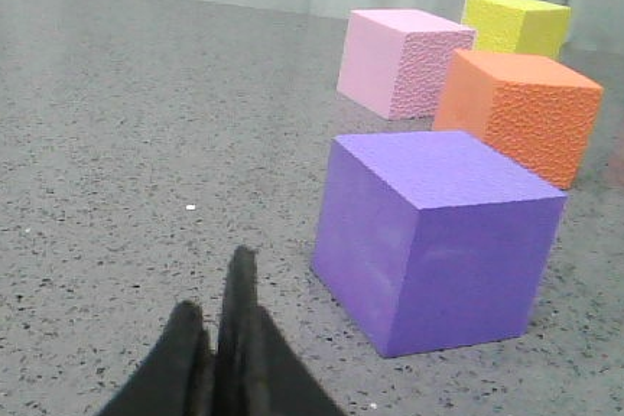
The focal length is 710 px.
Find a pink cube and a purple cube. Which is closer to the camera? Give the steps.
Pink cube: at (397, 49), depth ≈ 45.9 cm
Purple cube: at (436, 230), depth ≈ 22.7 cm
Comparison: 22.7 < 45.9
Closer to the camera: purple cube
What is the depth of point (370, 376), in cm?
23.7
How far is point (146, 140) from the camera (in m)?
0.402
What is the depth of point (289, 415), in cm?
8.2
